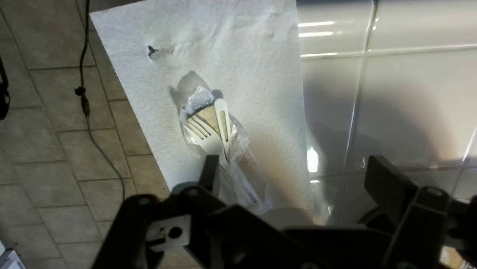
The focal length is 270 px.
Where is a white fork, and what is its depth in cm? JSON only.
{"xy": [204, 135], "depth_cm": 29.9}
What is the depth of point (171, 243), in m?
0.114
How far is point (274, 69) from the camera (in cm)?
27.2
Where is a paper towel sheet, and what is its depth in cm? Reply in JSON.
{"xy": [224, 41], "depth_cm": 25.5}
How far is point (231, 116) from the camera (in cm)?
29.5
